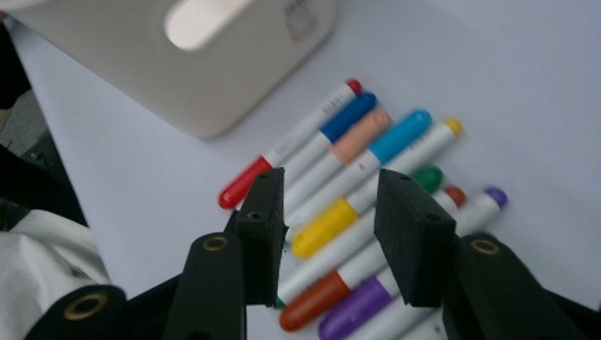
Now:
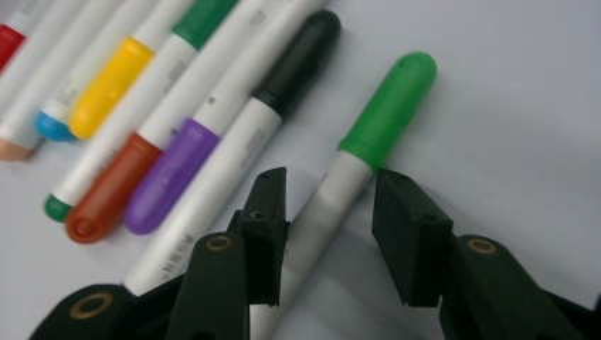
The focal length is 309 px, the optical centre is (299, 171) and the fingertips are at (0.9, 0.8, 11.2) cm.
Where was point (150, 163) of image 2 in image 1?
[342, 297]
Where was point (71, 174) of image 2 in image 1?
[289, 283]
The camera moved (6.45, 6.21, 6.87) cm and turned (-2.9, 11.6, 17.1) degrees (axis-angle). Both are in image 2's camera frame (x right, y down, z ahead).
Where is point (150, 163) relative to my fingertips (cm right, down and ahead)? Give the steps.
Match in image 1: (342, 297)
Lens distortion: small
Corrected for the turn = (342, 297) rotated by (2.9, -11.6, -17.1) degrees = (311, 269)
Parallax in x = 311 - 150 = 161 px
Pixels from centre = 311 - 299 = 12 px
Depth = (focal length * move right - pixels from centre * move ahead) / parallax = (309 * 6.45 - 12 * 6.87) / 161 = (1993.05 - 82.44) / 161 = 1910.61 / 161 = 11.9 cm
Right of the camera = (x - centre x) * depth / focal length = (150 - 299) * 11.9 / 309 = -5.7 cm
Down from the camera = (y - centre y) * depth / focal length = (163 - 171) * 11.9 / 309 = -0.3 cm
Offset = (right, down, depth) - fingertips = (-5.7, -0.3, 11.9) - (0.9, 0.8, 11.2) = (-6.6, -1.1, 0.7) cm
Between the fingers? no
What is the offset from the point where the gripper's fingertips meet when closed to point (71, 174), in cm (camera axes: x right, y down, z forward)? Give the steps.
Match in image 1: (289, 283)
Lens distortion: small
Corrected for the turn = (289, 283) rotated by (2.9, -11.6, -17.1) degrees = (258, 275)
Parallax in x = 258 - 71 = 187 px
Pixels from centre = 258 - 299 = -41 px
Depth = (focal length * move right - pixels from centre * move ahead) / parallax = (309 * 6.45 - (-41) * 6.87) / 187 = (1993.05 - (-281.67)) / 187 = 2274.72 / 187 = 12.2 cm
Right of the camera = (x - centre x) * depth / focal length = (71 - 299) * 12.2 / 309 = -9.0 cm
Down from the camera = (y - centre y) * depth / focal length = (174 - 171) * 12.2 / 309 = 0.1 cm
Offset = (right, down, depth) - fingertips = (-9.0, 0.1, 12.2) - (0.9, 0.8, 11.2) = (-9.9, -0.7, 1.0) cm
Between the fingers? no
